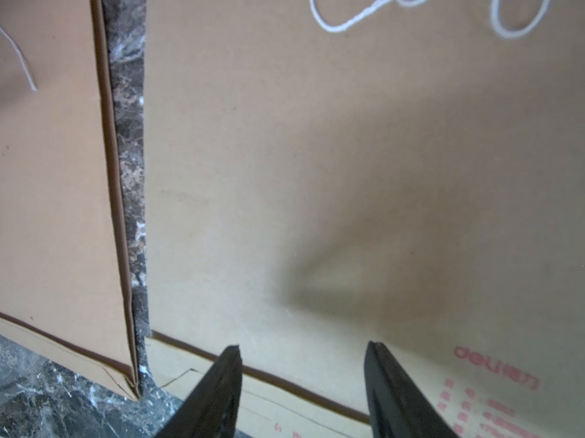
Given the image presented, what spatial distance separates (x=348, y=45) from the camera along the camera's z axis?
9.0 centimetres

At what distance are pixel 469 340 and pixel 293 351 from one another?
0.076 meters

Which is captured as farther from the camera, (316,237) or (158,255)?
(158,255)

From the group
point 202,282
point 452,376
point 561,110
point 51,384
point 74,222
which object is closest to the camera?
point 561,110

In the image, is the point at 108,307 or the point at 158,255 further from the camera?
the point at 108,307

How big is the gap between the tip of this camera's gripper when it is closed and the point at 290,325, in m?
0.025

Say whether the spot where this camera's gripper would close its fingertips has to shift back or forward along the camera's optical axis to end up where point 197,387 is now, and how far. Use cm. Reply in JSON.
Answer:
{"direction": "back", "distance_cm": 2.4}

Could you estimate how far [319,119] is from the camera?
0.323 ft

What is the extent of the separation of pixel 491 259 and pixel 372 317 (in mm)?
49

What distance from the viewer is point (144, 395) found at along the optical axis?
0.180 m

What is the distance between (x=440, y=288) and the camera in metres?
0.091

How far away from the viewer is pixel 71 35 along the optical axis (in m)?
0.142

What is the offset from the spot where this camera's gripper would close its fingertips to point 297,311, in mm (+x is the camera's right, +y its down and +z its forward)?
(-3, -9, 22)

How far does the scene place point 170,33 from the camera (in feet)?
0.393

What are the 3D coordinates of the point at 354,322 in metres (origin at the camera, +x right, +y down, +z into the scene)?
(0.028, 0.042, 0.106)

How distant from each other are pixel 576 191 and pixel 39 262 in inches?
11.98

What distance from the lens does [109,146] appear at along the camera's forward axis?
0.481 ft

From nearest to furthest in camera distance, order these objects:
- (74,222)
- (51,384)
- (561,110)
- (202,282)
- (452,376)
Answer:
1. (561,110)
2. (452,376)
3. (202,282)
4. (74,222)
5. (51,384)

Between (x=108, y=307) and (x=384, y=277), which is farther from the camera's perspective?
(x=108, y=307)

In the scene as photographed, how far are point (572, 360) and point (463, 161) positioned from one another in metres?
0.073

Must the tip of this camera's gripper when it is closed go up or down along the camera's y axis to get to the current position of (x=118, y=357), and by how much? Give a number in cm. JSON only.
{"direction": "down", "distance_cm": 3.8}

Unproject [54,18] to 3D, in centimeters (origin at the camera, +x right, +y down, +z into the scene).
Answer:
(-13.4, -10.6, 14.5)

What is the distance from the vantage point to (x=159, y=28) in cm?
12.2

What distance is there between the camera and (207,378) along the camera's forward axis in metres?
0.075

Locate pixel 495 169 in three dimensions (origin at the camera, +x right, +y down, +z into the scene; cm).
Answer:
(6.8, -1.6, 7.8)

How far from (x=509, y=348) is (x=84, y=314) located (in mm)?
246

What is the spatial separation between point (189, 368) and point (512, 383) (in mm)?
160
